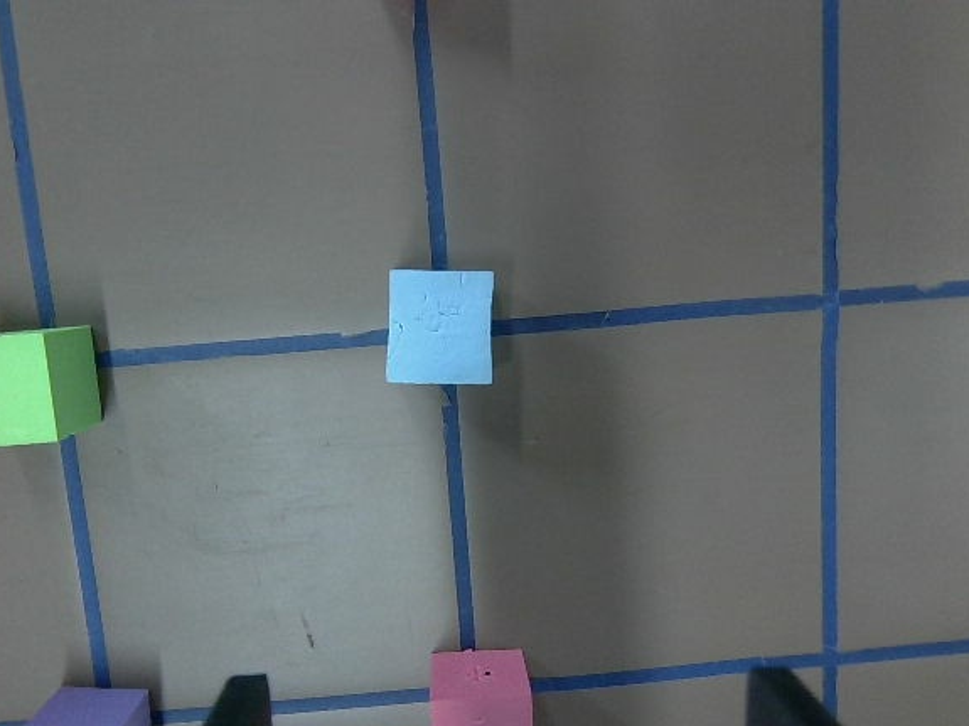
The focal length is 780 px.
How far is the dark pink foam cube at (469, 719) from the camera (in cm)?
46.3
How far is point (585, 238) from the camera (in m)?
0.474
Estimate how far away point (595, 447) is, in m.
0.494
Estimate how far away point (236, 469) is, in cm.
49.1
